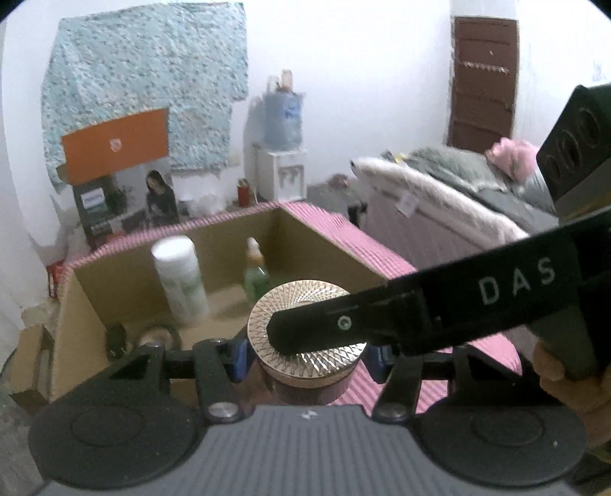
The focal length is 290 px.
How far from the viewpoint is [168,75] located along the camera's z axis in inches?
51.43

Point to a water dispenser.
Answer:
(283, 156)

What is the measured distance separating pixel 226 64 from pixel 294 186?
97.3 cm

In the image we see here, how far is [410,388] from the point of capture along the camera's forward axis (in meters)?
0.07

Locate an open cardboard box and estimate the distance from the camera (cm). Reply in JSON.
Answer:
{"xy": [324, 244], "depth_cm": 33.2}

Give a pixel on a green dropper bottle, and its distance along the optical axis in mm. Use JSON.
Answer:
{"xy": [255, 274], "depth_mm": 354}

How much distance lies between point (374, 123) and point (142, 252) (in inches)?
92.77

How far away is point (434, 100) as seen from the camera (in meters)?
2.41

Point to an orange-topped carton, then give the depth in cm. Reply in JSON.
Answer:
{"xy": [122, 179], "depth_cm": 93.4}

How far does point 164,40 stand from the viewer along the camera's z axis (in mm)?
1166

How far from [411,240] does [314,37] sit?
1.77 m

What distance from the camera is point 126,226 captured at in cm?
103.4

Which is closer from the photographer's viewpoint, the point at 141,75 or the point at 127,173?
the point at 127,173

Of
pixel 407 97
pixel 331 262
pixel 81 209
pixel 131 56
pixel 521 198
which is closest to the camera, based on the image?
pixel 331 262

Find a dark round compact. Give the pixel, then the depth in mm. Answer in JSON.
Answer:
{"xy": [158, 336], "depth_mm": 317}

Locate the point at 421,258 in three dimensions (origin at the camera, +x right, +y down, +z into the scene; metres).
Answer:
(0.325, -0.003, 0.766)

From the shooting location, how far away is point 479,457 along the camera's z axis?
0.128 feet

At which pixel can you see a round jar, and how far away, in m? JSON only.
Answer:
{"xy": [305, 375], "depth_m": 0.107}

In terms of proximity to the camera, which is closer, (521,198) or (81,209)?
(521,198)

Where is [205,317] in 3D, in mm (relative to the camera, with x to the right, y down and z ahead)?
(-138, 78, 361)

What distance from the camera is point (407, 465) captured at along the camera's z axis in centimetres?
4.2

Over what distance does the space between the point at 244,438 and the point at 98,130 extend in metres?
1.18

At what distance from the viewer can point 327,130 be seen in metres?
2.03
